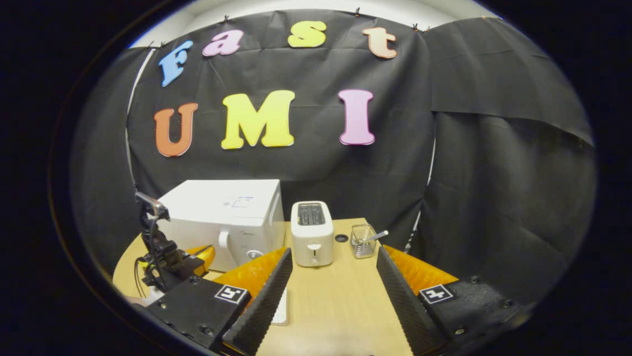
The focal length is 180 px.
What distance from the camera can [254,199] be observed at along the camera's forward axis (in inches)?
19.29

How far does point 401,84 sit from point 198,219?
1029 millimetres

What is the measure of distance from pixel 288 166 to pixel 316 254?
0.482 meters

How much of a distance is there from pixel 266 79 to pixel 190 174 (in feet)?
2.209

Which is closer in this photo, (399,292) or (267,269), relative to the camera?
(399,292)

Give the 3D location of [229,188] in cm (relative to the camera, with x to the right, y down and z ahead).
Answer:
(-31.1, 4.0, 57.7)

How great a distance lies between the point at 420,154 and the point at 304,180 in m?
0.617

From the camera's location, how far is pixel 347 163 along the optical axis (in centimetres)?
82.1

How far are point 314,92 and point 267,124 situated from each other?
281mm

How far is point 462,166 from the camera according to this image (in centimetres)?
56.7

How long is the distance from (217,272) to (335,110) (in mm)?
879

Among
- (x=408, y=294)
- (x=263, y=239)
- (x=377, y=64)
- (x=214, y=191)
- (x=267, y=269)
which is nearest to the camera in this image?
(x=408, y=294)

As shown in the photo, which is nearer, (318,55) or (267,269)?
(267,269)

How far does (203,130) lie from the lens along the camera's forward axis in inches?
28.66

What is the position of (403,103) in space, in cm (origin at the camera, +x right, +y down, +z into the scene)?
(43.0, -43.2, 73.0)

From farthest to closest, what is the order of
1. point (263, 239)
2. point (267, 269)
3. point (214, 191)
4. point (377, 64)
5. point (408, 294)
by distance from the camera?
1. point (377, 64)
2. point (214, 191)
3. point (263, 239)
4. point (267, 269)
5. point (408, 294)

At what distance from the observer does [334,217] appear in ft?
2.942

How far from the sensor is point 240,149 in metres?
0.788

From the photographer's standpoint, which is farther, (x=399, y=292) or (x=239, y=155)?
(x=239, y=155)

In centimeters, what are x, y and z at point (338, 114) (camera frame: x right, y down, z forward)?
(9.9, -33.5, 76.0)

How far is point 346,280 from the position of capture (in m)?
0.446

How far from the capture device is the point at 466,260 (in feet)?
1.601

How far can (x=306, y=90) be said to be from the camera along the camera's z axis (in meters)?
0.738
